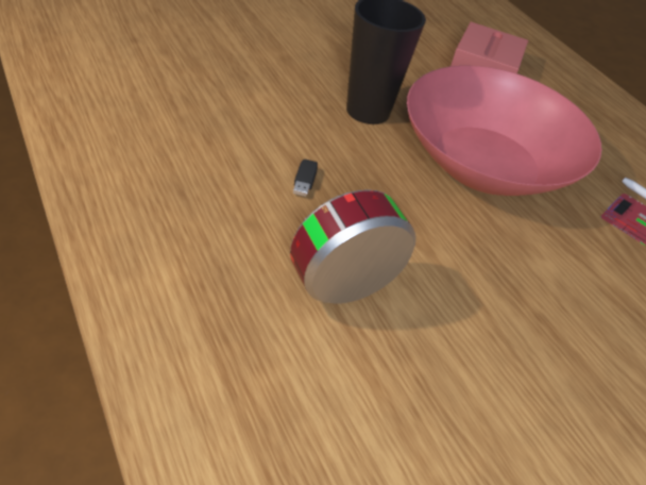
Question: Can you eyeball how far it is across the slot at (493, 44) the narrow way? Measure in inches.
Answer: 0.5 inches

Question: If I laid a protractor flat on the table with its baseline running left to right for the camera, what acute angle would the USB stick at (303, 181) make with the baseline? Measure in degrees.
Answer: 79 degrees

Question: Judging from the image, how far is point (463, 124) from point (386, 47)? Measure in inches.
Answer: 5.2 inches

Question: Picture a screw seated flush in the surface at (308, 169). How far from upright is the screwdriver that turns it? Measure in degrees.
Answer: 1 degree

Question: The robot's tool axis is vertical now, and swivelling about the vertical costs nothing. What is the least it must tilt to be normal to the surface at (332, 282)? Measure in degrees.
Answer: 90 degrees

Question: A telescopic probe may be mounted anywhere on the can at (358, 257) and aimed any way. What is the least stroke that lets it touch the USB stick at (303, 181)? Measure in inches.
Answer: 3.1 inches

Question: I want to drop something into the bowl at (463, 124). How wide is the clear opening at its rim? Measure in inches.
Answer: 7.1 inches

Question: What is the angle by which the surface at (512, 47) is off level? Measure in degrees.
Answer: 0 degrees

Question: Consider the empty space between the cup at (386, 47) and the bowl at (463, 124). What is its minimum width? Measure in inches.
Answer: 0.4 inches

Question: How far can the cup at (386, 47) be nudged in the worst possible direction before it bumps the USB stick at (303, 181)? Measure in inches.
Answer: 3.6 inches

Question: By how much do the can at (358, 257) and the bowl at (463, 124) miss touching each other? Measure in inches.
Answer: 3.7 inches

